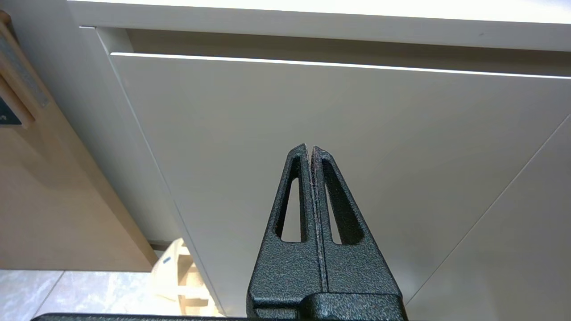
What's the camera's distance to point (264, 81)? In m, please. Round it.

0.22 metres

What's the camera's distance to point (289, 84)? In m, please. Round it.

0.22 metres

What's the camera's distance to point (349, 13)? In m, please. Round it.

0.19 metres

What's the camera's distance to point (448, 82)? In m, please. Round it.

0.22 metres

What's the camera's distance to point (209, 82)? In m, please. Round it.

0.23 metres

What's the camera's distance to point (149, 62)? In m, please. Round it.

0.23 metres

